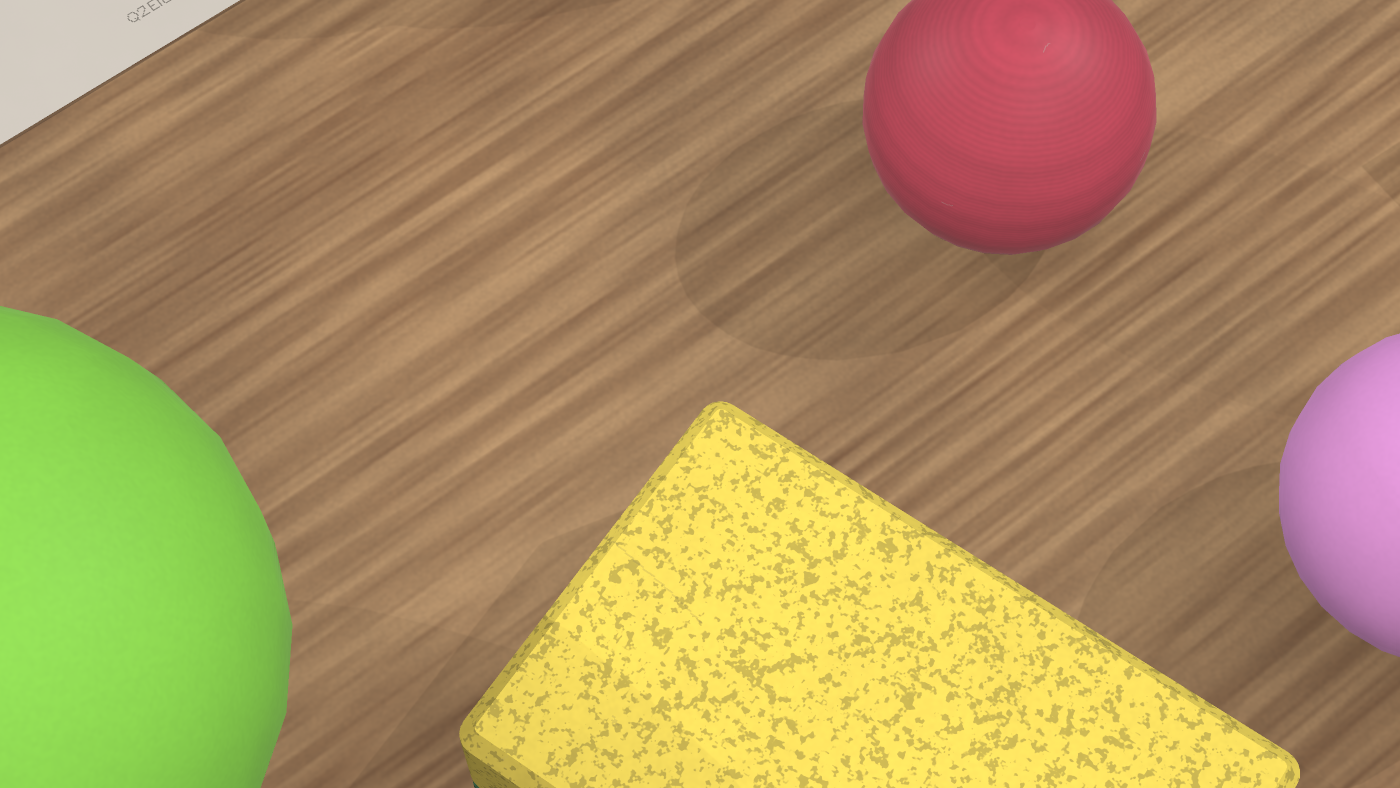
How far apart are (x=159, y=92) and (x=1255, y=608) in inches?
6.81

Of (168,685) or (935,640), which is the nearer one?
(168,685)

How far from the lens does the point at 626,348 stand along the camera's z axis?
319mm

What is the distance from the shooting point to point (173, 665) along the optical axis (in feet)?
0.78

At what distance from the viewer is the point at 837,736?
269mm

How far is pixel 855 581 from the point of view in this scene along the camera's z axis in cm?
27.8

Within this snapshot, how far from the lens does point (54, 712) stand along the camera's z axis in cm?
22.8

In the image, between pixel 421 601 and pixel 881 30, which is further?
pixel 881 30

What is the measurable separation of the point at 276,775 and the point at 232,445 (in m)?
0.05

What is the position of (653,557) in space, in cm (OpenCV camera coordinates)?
(-0.6, 2.0, 27.9)

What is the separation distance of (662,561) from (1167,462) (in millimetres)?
77

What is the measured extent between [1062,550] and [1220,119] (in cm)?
7.4

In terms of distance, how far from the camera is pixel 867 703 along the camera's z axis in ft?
0.89

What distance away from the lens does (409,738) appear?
0.29 m

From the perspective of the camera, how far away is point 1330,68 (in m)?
0.34

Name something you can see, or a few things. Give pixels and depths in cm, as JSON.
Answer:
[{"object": "ball", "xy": [1009, 118], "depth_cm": 29.4}]

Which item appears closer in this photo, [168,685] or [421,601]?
[168,685]

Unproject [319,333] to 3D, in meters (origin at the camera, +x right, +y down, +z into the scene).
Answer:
(-0.053, -0.008, 0.320)
